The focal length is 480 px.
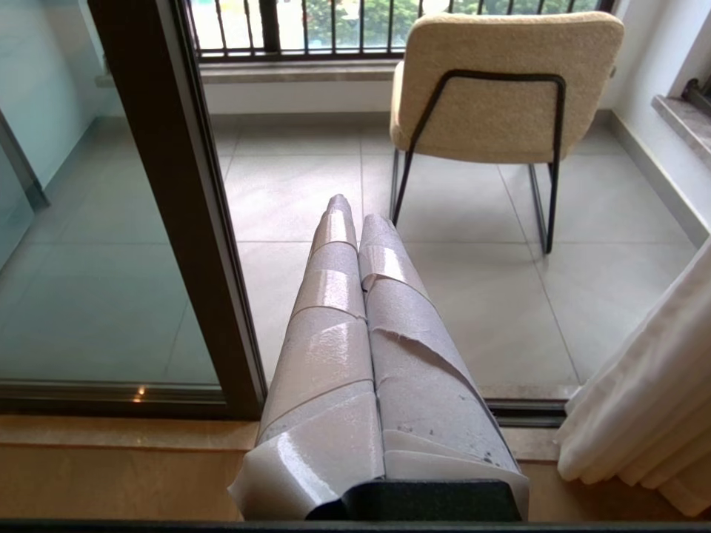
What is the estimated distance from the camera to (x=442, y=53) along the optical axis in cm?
119.0

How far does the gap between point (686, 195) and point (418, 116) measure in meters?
1.10

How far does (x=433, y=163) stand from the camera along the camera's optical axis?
6.988 ft

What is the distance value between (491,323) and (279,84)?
1.47m

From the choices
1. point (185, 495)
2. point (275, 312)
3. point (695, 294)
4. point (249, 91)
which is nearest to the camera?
point (695, 294)

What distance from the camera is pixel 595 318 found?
1.59 m

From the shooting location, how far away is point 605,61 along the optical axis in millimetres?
1137

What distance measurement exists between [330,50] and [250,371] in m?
1.73

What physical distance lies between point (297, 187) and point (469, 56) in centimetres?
101.6

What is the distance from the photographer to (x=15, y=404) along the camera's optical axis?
1205mm

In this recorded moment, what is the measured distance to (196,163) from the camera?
2.045 ft

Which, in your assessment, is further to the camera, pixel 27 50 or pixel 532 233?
pixel 532 233

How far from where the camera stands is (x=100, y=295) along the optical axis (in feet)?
3.02

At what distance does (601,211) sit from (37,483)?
2.08m

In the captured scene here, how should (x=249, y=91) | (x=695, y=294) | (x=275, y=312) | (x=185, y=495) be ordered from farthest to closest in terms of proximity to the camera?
(x=249, y=91) > (x=275, y=312) > (x=185, y=495) > (x=695, y=294)

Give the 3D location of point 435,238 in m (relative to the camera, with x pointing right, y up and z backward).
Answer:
(0.290, 0.102, -1.829)

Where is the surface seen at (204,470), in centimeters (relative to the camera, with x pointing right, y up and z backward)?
(-38.3, -51.6, -115.8)

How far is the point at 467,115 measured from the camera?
1.33 metres

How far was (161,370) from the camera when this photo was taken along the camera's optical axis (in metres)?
1.14

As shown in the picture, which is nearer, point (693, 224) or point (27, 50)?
point (27, 50)

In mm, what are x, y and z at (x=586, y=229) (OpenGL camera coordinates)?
(857, 136, -1860)

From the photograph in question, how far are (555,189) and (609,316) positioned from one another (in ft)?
1.56

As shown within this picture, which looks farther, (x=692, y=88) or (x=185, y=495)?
(x=692, y=88)
